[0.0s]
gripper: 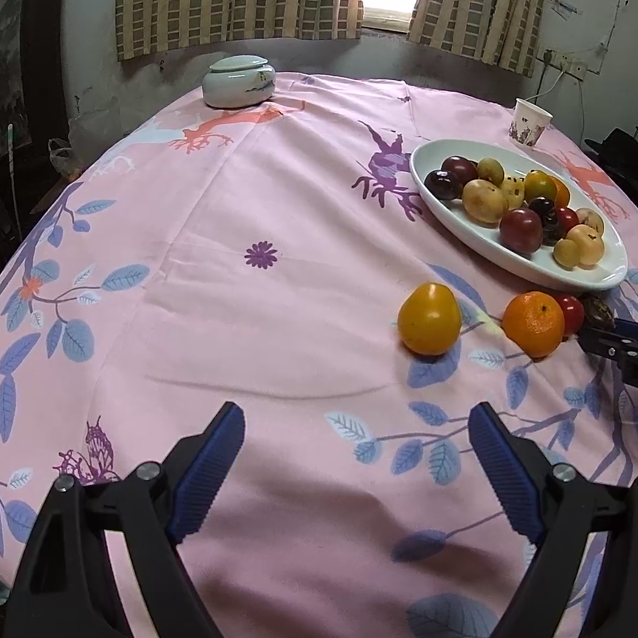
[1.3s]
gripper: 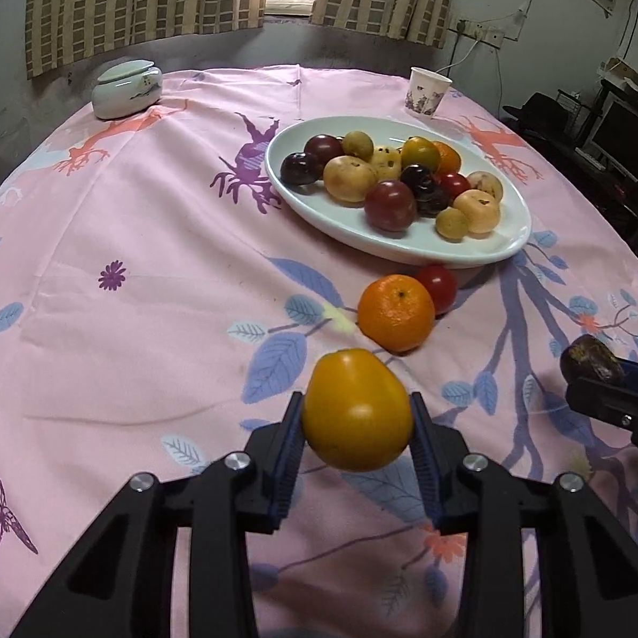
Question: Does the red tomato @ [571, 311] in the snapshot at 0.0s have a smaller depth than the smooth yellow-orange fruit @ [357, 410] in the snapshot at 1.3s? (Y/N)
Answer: N

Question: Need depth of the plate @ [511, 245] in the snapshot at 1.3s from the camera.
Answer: Approx. 242 mm

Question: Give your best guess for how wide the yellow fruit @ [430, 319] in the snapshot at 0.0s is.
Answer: Approx. 38 mm

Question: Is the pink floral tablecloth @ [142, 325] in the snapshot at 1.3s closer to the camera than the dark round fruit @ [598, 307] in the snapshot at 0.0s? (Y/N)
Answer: Y

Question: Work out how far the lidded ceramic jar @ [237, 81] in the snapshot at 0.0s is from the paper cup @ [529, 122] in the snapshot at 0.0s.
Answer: Approx. 499 mm

